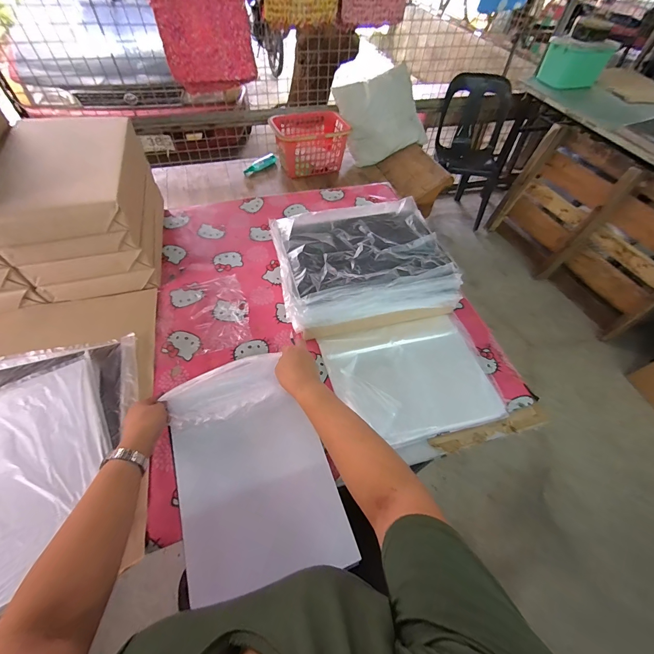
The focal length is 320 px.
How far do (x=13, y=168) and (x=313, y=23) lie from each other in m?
1.404

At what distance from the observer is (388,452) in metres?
0.408

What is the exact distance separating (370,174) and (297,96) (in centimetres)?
54.3

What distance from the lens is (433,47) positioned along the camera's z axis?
1.655 m

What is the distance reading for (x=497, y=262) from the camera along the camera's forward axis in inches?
77.31

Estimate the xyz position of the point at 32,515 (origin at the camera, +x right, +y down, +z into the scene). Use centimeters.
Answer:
(-48.3, 30.9, 51.9)

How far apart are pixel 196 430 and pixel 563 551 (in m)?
1.368

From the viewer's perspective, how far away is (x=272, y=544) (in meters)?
0.523

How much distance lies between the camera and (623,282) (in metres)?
1.521

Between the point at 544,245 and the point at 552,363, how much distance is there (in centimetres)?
72.3

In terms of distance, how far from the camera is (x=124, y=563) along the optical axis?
0.477 m

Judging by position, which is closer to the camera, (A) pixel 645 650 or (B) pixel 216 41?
(A) pixel 645 650

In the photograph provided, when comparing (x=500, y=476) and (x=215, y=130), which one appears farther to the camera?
(x=215, y=130)

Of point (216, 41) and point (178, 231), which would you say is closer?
point (178, 231)

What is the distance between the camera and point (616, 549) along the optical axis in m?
1.256

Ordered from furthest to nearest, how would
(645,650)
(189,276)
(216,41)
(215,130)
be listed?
1. (215,130)
2. (216,41)
3. (645,650)
4. (189,276)

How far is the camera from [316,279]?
0.700 meters

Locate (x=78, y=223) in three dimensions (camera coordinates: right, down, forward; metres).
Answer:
(-0.494, -0.207, 0.629)

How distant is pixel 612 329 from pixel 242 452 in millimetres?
1833

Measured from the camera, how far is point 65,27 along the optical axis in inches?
49.81

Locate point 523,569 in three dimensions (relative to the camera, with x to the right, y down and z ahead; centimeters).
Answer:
(69.2, 85.4, 111.1)

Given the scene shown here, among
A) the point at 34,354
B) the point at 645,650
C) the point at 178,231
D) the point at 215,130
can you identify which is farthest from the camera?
the point at 215,130

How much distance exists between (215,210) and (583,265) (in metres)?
1.837
